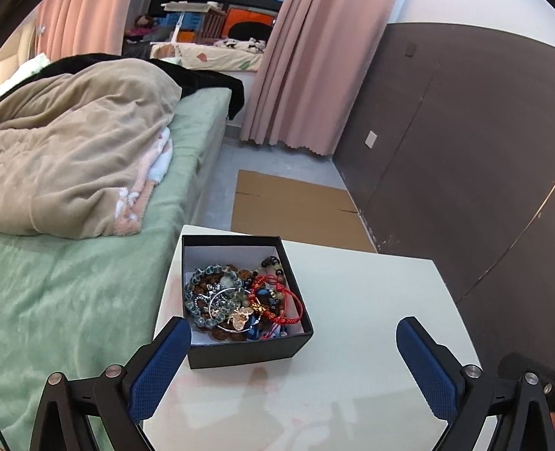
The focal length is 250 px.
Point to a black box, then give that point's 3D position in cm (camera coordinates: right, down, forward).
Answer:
(246, 300), at (-3.0, 7.2, 22.8)

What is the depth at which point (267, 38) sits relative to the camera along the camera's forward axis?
4.259 ft

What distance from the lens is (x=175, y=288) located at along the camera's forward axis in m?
0.245

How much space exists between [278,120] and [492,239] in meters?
1.374

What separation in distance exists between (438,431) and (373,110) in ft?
4.973

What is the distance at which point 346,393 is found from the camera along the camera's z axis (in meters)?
0.198

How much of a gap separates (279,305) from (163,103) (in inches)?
22.66

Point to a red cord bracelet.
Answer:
[286, 306]

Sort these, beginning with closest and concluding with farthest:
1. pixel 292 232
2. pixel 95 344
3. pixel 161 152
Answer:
pixel 95 344 → pixel 161 152 → pixel 292 232

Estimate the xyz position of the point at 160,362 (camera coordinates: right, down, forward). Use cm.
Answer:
(-4.4, 4.9, 7.3)

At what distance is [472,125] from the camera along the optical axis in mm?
614

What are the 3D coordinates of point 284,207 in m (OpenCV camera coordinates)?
(0.035, -0.085, 1.191)

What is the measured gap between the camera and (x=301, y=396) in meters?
0.190

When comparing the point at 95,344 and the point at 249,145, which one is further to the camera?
the point at 249,145

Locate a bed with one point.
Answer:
[71, 289]

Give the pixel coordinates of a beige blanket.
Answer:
(71, 141)

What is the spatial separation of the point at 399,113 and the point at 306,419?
4.248 feet

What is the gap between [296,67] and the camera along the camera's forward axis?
1.272 metres

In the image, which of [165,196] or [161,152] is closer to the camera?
[165,196]

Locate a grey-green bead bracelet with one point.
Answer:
[201,300]

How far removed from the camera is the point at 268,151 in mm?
1648

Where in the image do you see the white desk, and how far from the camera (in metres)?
(370, 328), 0.267 metres

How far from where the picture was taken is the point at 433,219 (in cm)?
79.0
